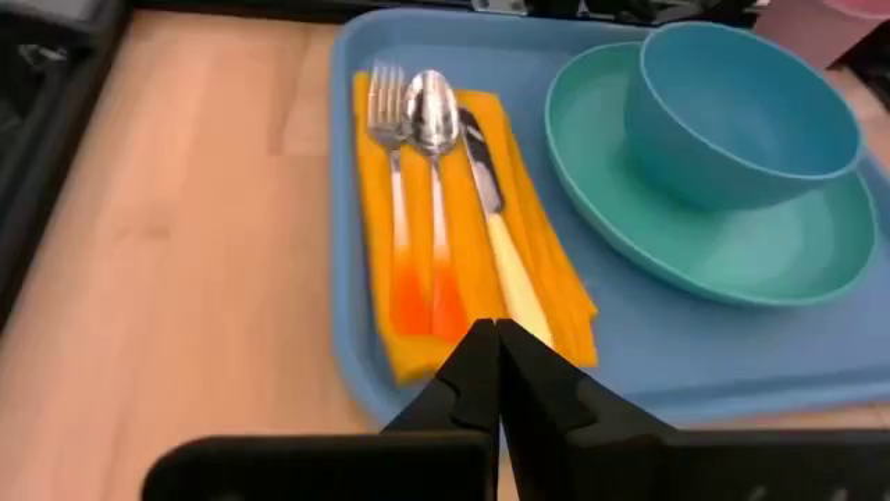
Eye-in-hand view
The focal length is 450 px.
What distance separates the fork at 387,125 from the camera, in centimeters? Roughly is fine.

about 32 centimeters

From where this photo was taken, how far away is the spoon at 433,118, in centimeters? Roughly is fine.

about 33 centimeters

Does the width of the bowl at 736,118 exceed 30 centimeters?

no

